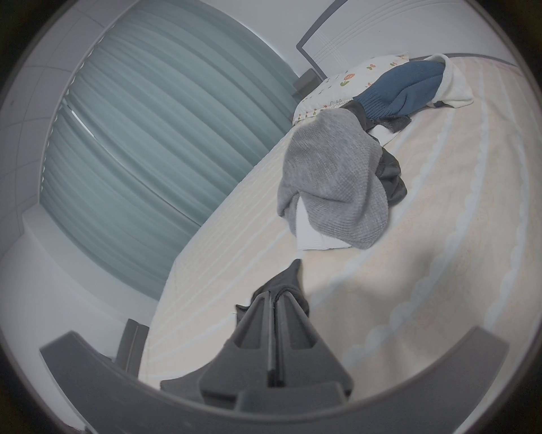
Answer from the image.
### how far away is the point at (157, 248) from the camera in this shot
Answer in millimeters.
Around 1377 millimeters

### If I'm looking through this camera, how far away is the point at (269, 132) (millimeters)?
Around 1190 millimeters

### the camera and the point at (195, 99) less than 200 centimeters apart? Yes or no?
Yes

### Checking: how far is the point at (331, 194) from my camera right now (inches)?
Around 6.1 inches

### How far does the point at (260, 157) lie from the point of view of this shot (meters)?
Around 1.261 meters

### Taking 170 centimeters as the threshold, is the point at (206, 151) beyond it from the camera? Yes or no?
No

